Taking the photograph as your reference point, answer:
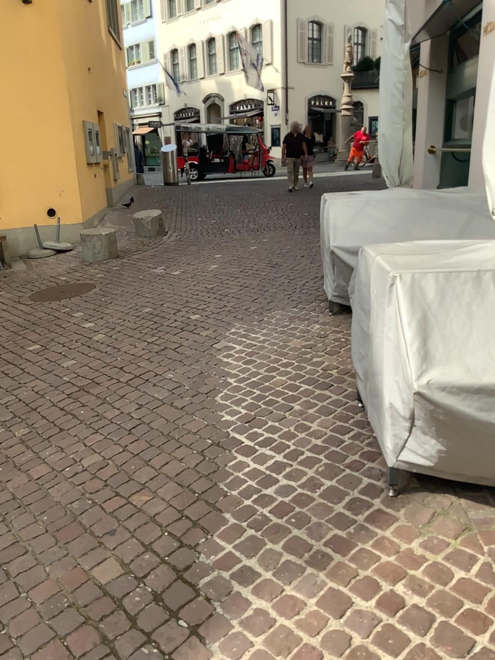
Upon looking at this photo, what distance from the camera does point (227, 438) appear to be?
2863 mm

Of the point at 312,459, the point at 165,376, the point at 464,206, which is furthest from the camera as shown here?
the point at 464,206

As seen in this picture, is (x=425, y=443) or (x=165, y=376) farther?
(x=165, y=376)

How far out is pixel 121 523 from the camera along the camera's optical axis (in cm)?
230

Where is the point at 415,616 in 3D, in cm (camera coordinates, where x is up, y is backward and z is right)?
(-92, -170, 53)

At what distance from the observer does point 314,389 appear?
3.30 meters

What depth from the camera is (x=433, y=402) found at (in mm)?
1875

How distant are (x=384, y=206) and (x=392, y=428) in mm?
2677

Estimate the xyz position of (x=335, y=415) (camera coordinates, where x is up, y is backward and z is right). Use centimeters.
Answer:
(-50, -297, 48)

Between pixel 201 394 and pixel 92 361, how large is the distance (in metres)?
1.19

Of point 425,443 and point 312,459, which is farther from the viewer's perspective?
point 312,459

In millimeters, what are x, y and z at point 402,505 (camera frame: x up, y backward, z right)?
(-739, -2207, 631)

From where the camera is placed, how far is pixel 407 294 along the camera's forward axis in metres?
2.05

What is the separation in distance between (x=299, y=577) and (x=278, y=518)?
33 cm

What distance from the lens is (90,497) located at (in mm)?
2506

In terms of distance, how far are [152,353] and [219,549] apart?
226cm

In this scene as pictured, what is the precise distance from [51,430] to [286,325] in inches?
78.7

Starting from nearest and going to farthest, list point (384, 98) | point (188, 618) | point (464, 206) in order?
point (188, 618) → point (464, 206) → point (384, 98)

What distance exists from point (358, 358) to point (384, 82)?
3036 millimetres

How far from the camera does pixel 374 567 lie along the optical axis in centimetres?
191

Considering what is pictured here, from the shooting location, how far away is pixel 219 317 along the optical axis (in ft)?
15.7

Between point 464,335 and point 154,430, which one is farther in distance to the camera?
point 154,430

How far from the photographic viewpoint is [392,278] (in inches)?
83.7
